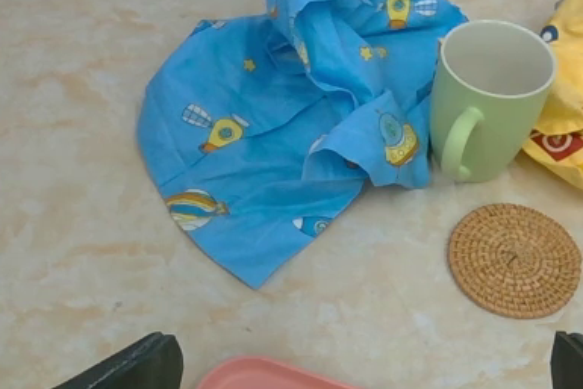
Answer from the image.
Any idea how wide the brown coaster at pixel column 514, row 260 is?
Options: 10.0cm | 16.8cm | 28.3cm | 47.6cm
10.0cm
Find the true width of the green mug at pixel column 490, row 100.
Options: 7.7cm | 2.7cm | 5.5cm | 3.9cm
7.7cm
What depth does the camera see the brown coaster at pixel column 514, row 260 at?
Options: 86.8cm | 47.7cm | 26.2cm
47.7cm
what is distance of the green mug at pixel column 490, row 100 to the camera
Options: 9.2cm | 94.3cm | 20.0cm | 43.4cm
43.4cm
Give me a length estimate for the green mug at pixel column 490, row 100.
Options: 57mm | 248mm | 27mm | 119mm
119mm
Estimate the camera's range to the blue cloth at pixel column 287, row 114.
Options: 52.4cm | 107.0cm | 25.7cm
52.4cm
